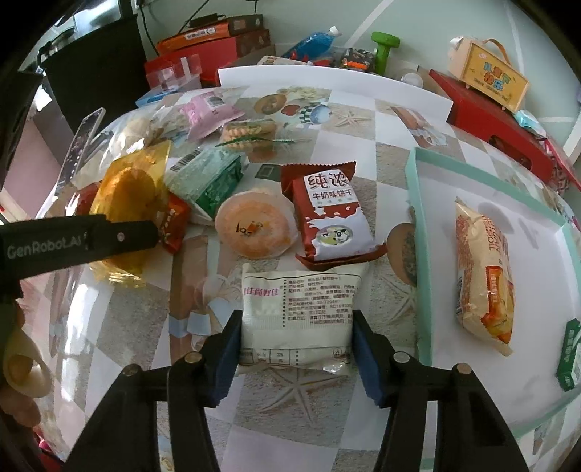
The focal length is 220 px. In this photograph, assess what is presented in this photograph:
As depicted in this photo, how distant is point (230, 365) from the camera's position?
87 millimetres

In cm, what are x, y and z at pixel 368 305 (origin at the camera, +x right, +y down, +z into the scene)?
(4.5, 3.0, 12.9)

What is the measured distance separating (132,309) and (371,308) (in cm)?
16.4

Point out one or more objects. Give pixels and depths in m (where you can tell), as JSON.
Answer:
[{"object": "brown-and-white milk biscuit packet", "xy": [327, 214], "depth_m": 0.132}, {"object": "small green packet", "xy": [570, 352]}, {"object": "orange-and-cream roll packet", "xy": [485, 276], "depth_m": 0.092}, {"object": "chequered tablecloth", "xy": [291, 399], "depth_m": 0.105}]

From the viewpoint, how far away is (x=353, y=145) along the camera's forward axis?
0.203 m

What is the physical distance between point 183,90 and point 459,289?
57.5 centimetres

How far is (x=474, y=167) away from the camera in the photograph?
0.501ft

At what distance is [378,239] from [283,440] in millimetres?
145

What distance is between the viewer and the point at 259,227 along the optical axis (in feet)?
0.425

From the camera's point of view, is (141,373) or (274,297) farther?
(274,297)

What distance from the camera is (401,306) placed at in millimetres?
128

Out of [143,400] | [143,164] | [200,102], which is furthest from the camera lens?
[200,102]

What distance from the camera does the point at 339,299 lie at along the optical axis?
0.357 feet

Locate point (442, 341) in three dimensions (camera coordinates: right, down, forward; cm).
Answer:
(9.5, 5.5, 11.3)

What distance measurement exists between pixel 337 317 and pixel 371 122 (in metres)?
0.232

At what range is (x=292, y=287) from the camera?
11.6cm

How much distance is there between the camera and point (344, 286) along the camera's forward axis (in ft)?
0.369

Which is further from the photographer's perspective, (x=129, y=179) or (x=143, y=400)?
(x=129, y=179)
